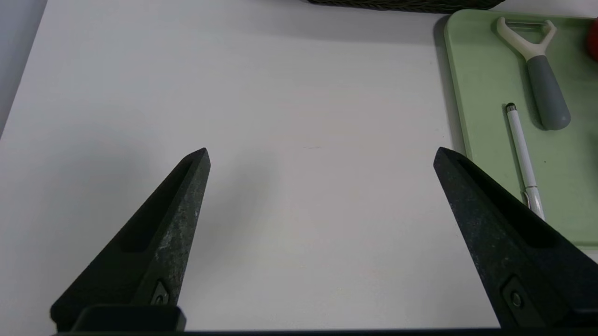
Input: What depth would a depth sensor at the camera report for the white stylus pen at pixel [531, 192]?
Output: 28.3 cm
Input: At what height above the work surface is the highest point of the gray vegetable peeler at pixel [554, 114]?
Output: 2.0 cm
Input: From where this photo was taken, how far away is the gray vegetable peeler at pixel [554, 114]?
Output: 30.2 cm
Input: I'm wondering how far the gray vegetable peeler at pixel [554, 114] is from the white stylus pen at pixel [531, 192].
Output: 8.8 cm
